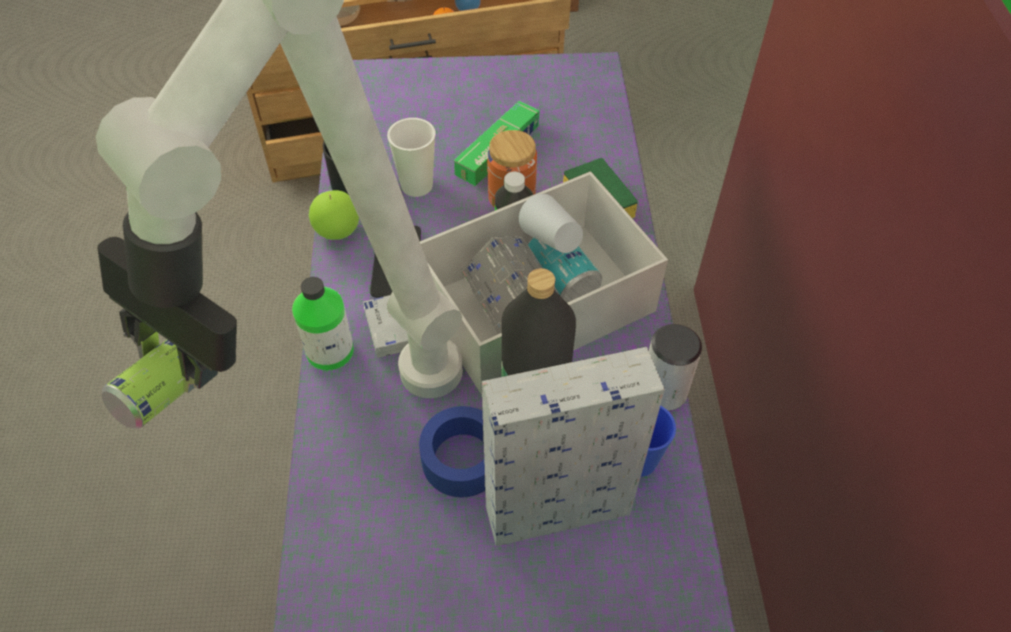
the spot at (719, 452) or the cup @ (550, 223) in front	The cup @ (550, 223)
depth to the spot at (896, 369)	1.22 meters
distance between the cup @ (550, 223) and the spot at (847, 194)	0.48 meters
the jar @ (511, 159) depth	1.37 meters
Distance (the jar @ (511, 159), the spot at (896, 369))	0.63 meters
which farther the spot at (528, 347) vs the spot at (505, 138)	The spot at (505, 138)
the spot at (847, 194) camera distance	1.36 meters
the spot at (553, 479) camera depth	1.01 meters
